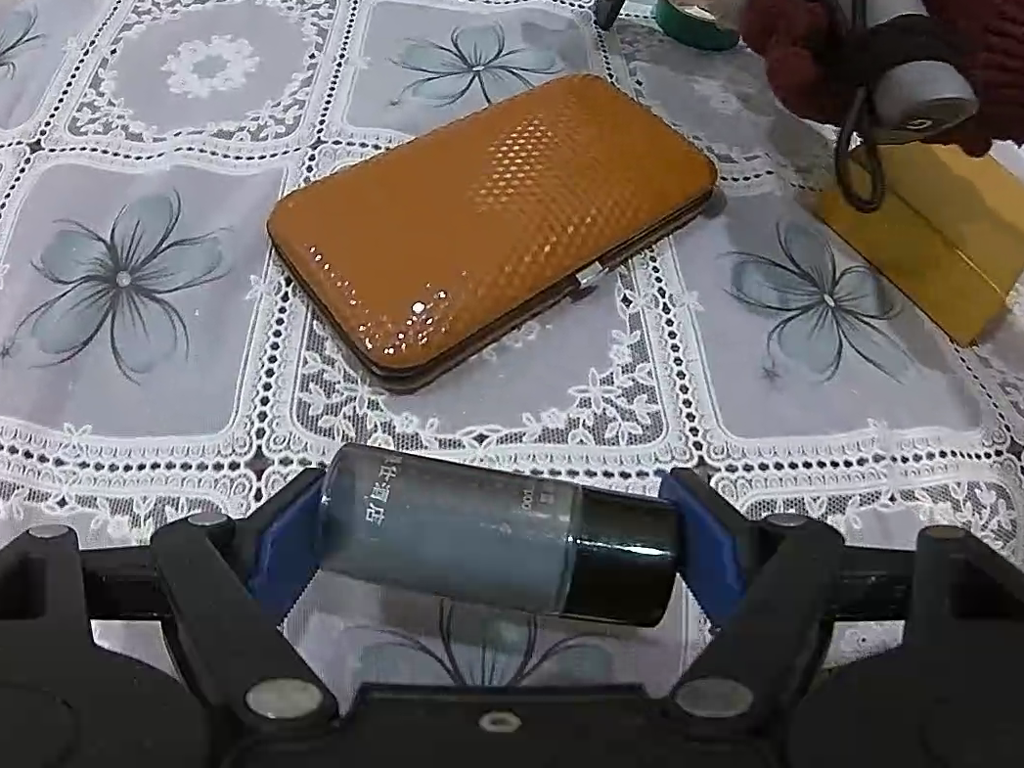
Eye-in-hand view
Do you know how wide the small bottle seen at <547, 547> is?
26mm.
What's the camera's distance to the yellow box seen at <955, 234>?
236mm.
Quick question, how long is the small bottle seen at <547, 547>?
69mm.
